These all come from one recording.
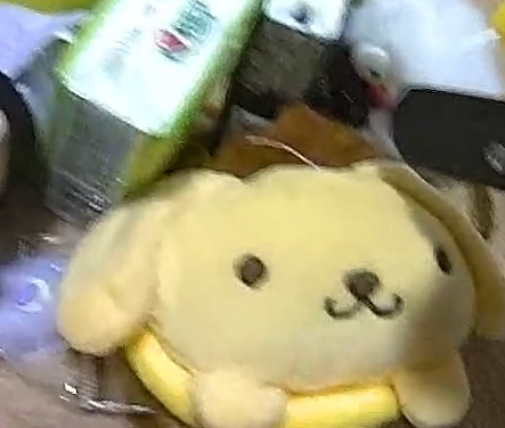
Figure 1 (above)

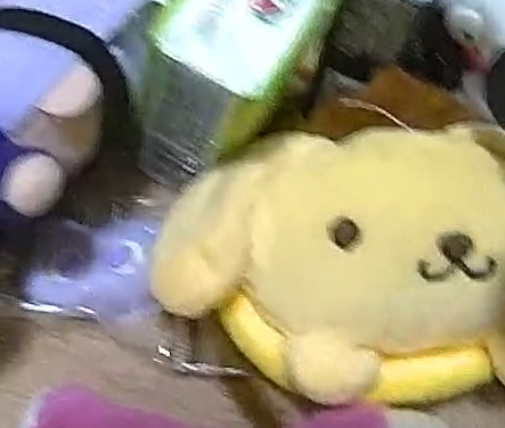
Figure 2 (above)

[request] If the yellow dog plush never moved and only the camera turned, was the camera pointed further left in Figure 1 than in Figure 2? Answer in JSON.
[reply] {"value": "no"}
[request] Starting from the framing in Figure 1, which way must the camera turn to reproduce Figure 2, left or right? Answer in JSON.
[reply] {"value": "left"}
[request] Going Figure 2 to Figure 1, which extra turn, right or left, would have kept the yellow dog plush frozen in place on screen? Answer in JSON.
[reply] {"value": "left"}
